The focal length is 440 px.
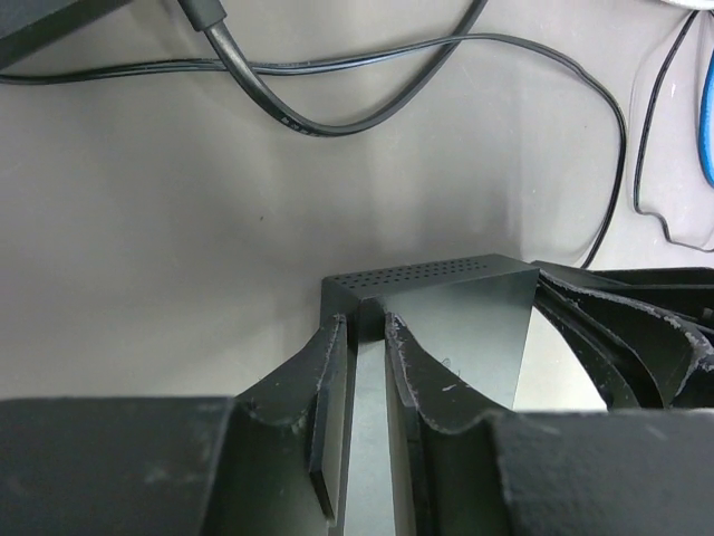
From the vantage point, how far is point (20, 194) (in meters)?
0.103

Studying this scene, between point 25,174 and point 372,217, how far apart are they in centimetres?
10.4

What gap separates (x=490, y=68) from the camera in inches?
7.03

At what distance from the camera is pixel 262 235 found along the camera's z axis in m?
0.141

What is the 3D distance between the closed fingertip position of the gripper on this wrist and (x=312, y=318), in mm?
23

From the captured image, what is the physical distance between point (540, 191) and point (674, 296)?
0.079 m

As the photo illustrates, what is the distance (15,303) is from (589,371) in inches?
7.61

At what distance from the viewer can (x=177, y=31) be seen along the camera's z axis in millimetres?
112

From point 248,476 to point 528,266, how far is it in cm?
17.5

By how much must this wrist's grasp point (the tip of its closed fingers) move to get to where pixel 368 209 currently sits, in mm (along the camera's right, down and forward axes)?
(1, -41, 13)

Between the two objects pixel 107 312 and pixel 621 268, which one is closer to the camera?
pixel 107 312

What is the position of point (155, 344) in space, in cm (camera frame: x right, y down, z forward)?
(-6.3, 2.3, 13.1)

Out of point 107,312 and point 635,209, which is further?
point 635,209

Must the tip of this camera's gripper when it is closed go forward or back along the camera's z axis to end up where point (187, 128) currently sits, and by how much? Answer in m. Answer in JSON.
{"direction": "back", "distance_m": 0.030}

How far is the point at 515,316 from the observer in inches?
7.69

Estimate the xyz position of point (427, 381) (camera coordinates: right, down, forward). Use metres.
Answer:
(0.013, 0.023, 0.088)

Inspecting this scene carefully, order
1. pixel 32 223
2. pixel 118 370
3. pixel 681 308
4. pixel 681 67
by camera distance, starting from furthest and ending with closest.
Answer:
1. pixel 681 67
2. pixel 681 308
3. pixel 118 370
4. pixel 32 223

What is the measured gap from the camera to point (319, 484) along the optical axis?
2.76 inches

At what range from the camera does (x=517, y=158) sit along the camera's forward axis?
20.4 centimetres

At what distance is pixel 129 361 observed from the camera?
0.128m

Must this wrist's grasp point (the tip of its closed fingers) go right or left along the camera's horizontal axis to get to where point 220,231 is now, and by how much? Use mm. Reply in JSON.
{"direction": "left", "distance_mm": 44}

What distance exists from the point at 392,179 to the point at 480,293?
0.189 feet

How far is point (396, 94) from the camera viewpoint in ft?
0.510

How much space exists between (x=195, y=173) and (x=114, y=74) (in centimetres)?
3.1

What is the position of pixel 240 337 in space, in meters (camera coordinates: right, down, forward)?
(-0.041, 0.023, 0.147)

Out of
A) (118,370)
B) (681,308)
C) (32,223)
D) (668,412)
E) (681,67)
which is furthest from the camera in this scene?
(681,67)

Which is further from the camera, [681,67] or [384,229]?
[681,67]
